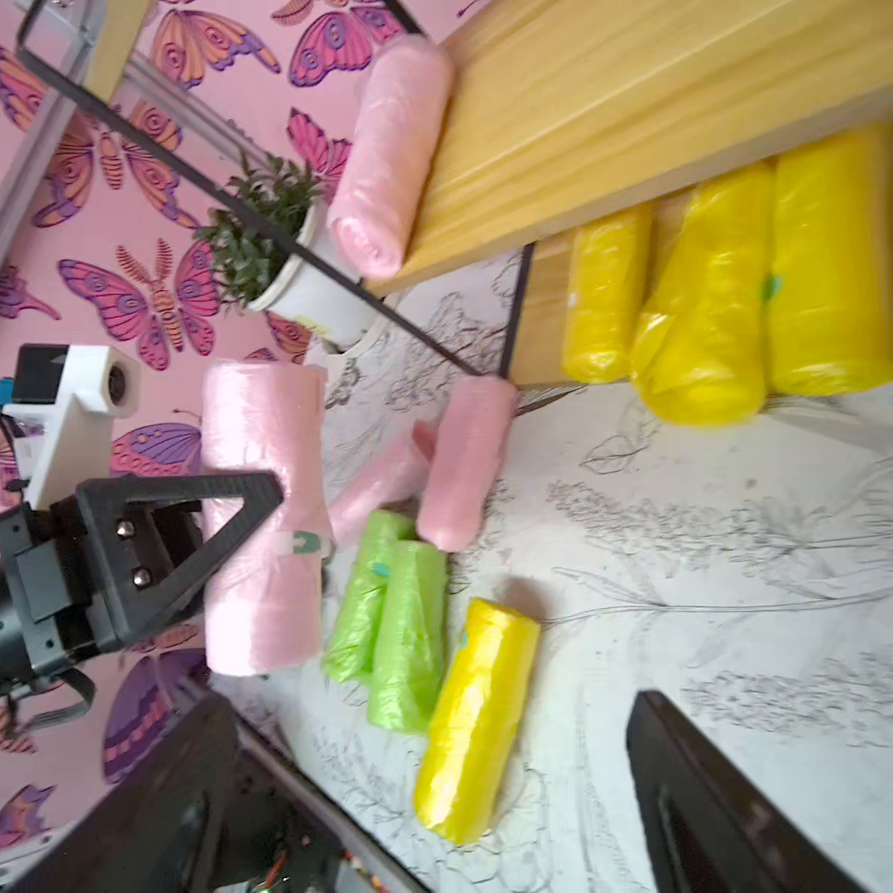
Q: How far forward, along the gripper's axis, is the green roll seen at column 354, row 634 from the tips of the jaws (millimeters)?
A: 255 mm
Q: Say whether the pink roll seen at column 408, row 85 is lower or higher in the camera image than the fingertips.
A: higher
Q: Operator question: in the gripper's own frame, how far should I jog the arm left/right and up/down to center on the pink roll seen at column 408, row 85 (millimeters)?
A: 15 mm to the left / 131 mm up
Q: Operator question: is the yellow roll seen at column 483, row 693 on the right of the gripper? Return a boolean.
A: true
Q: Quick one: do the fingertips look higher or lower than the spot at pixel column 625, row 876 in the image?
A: higher
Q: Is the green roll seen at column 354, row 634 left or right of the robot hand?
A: left
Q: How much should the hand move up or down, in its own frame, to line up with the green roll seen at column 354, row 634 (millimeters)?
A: 248 mm down
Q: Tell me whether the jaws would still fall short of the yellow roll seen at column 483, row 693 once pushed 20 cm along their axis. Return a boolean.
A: false
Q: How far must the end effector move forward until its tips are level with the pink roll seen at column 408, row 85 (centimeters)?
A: 30.0 cm
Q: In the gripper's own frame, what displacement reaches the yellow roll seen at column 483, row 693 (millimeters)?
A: 34 mm to the right / 201 mm down / 165 mm forward
